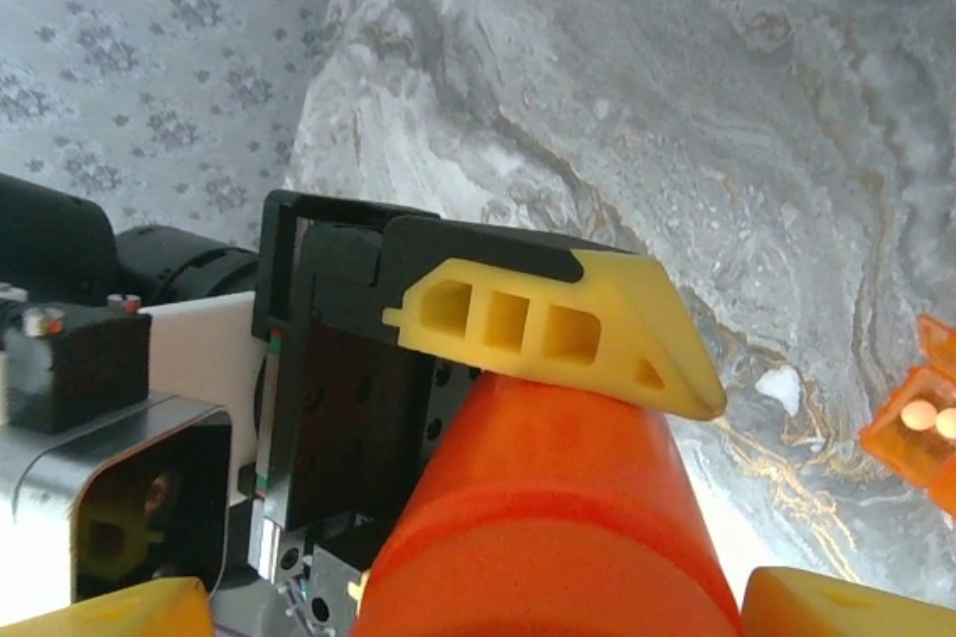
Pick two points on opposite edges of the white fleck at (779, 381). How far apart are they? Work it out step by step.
Real span ≈ 1.8 cm
Edges: (766, 372), (800, 397)
Span in pixels = √((800 - 766)² + (397 - 372)²) = 42 px
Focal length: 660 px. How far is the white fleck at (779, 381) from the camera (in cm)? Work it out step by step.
Distance from the camera = focal length × real span / span in pixels = 660 × 1.8 / 42 = 28.3 cm
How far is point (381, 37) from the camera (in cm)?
53.2
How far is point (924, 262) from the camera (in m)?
0.248
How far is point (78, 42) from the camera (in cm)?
56.4
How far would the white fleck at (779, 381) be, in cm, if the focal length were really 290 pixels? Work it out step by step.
Distance from the camera = focal length × real span / span in pixels = 290 × 1.8 / 42 = 12.4 cm
